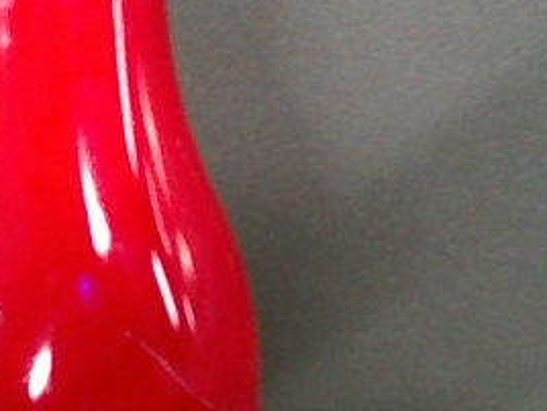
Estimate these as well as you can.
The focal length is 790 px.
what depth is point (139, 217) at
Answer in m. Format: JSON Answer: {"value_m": 0.102}
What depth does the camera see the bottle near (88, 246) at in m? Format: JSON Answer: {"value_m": 0.099}
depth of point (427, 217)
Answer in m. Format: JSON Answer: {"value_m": 0.146}
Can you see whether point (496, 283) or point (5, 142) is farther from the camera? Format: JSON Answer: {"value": "point (496, 283)"}
